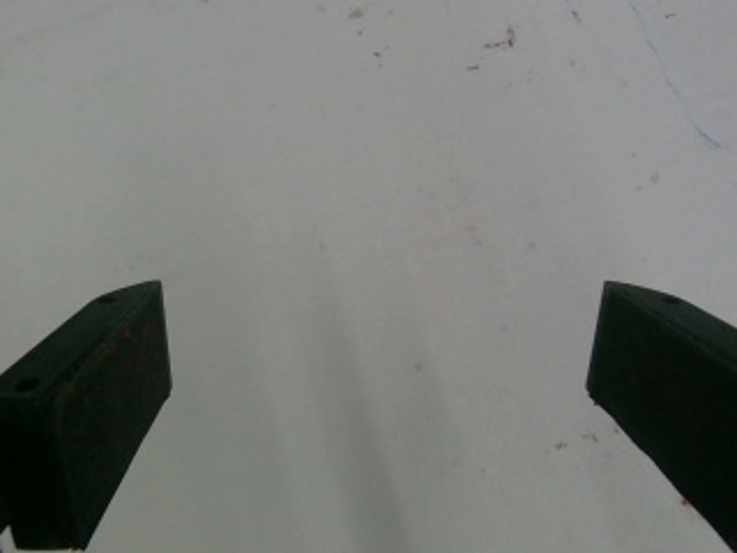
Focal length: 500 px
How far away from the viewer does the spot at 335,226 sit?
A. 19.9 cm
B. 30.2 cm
A.
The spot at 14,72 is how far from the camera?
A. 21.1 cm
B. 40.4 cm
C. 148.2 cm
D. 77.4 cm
A.
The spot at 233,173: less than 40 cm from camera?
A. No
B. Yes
B.
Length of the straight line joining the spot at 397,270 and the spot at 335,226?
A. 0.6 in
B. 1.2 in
B.
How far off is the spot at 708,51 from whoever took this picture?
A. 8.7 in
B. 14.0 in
A.
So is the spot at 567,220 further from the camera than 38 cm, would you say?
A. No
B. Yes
A.
